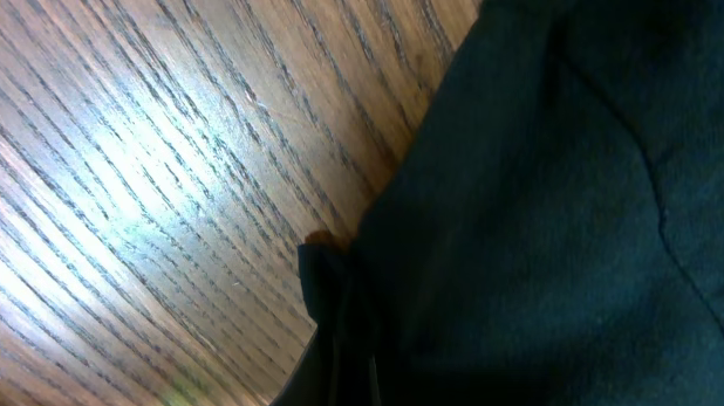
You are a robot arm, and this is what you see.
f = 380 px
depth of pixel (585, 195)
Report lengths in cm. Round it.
8

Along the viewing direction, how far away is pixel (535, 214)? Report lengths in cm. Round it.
8

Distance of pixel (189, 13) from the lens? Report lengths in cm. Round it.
7

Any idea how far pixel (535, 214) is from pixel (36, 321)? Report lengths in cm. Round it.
13

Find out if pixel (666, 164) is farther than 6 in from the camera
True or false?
false

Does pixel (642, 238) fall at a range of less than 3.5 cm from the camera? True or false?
false

